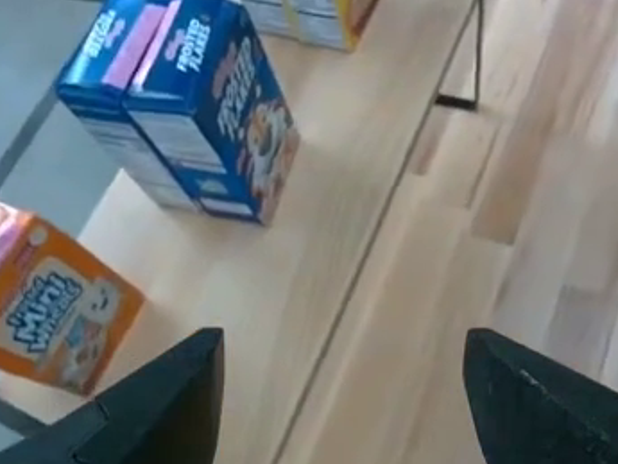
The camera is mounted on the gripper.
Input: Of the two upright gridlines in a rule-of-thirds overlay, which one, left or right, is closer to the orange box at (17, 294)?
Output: left
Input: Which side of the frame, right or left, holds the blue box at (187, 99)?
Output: left
